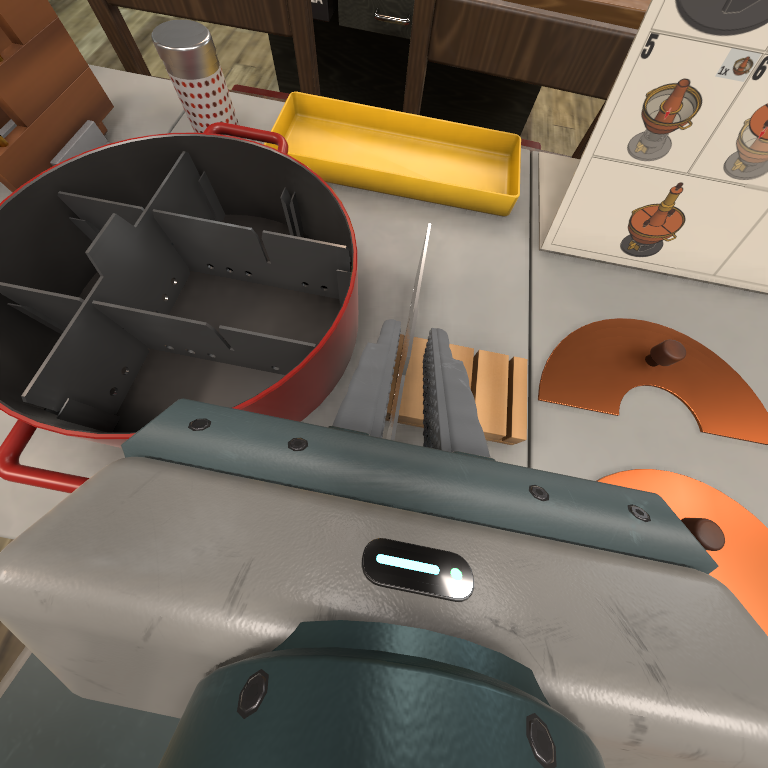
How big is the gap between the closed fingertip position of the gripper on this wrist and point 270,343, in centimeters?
11.0

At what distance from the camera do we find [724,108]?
287mm

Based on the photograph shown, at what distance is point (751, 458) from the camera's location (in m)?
0.303

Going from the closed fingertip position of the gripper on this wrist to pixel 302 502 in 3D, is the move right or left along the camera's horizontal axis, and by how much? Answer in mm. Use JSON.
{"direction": "left", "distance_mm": 35}

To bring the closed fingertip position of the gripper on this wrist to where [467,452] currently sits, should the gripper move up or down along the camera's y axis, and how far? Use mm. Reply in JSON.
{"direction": "down", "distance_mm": 50}

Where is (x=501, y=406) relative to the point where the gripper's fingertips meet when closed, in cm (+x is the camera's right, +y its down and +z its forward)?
(8.6, 4.9, 6.9)

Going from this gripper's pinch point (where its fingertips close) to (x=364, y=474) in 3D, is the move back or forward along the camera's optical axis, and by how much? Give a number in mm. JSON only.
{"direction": "back", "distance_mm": 137}

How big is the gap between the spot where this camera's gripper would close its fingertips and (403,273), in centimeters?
18.1

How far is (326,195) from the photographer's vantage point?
28.0 centimetres

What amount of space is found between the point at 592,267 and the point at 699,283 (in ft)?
0.448

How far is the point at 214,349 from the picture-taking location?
26.8cm

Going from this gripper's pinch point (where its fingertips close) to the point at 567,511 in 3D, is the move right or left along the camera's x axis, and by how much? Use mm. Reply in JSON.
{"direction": "right", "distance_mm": 22}

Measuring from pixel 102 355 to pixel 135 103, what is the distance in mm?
433

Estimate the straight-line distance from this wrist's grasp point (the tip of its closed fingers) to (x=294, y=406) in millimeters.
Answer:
110

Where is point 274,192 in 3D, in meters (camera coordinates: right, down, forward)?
(-0.117, -0.205, 0.328)

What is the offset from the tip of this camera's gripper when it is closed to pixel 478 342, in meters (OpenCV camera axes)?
(0.082, -0.016, 0.124)

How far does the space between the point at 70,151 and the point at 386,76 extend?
1245 mm

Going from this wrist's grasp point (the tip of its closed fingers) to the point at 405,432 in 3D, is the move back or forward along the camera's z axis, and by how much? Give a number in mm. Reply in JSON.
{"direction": "forward", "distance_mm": 83}

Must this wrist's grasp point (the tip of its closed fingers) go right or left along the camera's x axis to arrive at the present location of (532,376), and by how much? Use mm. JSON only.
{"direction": "right", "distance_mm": 136}

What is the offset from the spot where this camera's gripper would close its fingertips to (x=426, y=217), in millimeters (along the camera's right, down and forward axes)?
(35, -183, 186)
